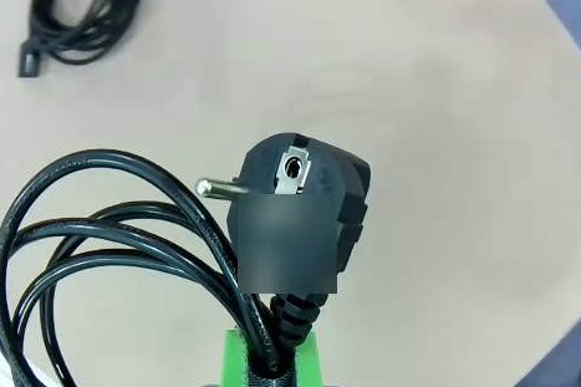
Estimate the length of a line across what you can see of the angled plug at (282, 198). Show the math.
Physical size ≈ 3.9 cm
Endpoints: (278, 294), (286, 134)
Size in the image = √((286 − 278)² + (294 − 134)²) = 160 px
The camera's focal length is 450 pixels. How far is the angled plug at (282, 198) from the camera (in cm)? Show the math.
Depth = focal length × physical size ÷ size in the image = 450 × 3.9 ÷ 160 = 11.0 cm
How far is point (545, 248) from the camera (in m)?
0.377
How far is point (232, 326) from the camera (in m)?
0.404
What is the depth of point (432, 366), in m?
0.419
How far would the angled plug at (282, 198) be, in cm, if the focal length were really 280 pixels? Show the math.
Depth = focal length × physical size ÷ size in the image = 280 × 3.9 ÷ 160 = 6.8 cm
